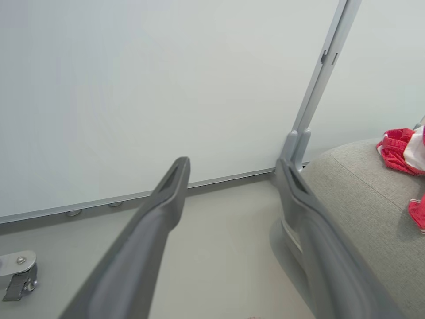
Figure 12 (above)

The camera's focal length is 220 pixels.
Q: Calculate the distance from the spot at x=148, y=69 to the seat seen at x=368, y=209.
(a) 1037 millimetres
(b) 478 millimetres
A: (b) 478 millimetres
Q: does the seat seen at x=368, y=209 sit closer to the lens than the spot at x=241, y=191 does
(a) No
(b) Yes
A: (b) Yes
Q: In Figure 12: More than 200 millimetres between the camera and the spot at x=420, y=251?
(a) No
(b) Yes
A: (b) Yes
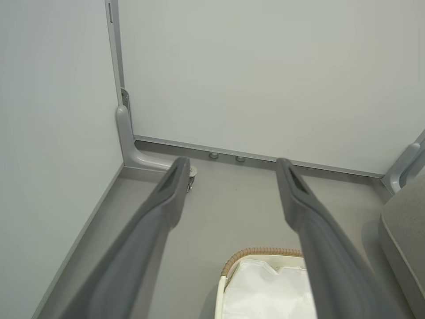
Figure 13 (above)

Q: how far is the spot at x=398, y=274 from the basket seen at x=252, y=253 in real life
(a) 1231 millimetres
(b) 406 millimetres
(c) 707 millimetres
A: (b) 406 millimetres
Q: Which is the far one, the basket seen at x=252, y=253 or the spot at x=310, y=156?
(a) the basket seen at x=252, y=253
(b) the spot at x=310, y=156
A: (b) the spot at x=310, y=156
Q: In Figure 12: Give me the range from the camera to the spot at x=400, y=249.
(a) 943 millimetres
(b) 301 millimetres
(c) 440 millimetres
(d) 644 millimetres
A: (b) 301 millimetres
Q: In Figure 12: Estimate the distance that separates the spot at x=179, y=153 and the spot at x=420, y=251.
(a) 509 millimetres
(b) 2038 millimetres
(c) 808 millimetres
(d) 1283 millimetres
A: (a) 509 millimetres
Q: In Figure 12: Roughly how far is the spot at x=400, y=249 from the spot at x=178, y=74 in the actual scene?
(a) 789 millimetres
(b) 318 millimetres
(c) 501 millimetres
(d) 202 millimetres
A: (c) 501 millimetres
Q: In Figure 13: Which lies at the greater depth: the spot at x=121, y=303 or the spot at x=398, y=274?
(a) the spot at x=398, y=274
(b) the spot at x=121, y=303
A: (a) the spot at x=398, y=274
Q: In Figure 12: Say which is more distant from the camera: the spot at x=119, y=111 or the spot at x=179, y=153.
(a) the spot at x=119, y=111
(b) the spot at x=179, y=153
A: (b) the spot at x=179, y=153
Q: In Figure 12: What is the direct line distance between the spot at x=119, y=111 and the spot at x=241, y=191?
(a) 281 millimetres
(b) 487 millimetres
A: (b) 487 millimetres
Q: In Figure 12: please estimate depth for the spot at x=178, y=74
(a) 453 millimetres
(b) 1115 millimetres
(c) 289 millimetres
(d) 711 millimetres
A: (a) 453 millimetres
